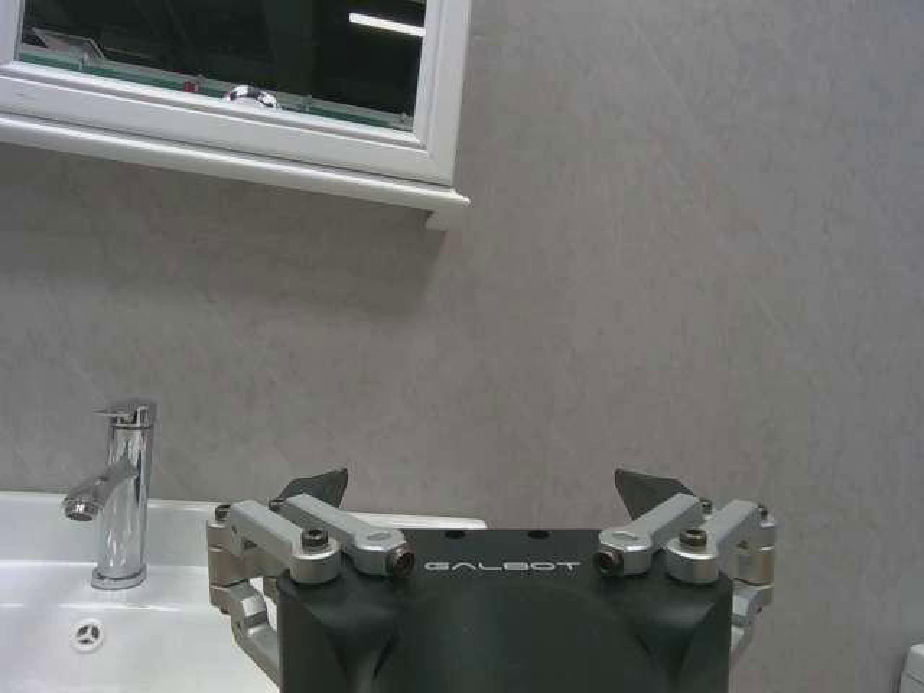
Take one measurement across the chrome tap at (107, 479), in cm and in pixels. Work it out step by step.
Real span ≈ 19.1 cm
Endpoints: (100, 587), (113, 405)
Apparent span = sqrt((113 - 100)^2 + (587 - 405)^2) = 182 px
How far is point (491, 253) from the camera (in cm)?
73.5
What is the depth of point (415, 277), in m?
0.716
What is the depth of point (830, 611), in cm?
82.7
